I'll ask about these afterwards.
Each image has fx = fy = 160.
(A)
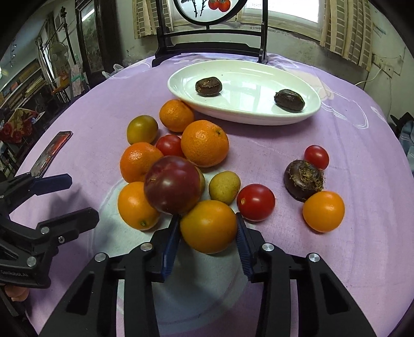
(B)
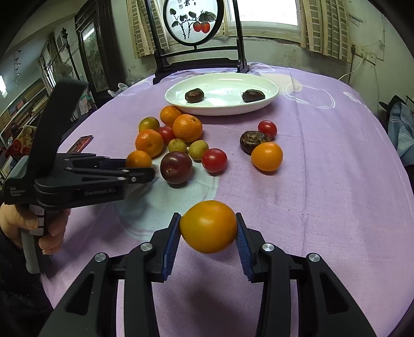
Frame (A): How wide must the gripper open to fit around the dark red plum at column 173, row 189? Approximately 1.5 in.
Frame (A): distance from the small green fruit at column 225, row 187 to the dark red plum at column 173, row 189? Around 1.9 in, point to point.
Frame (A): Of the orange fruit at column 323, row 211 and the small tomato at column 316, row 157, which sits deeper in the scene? The small tomato is more distant.
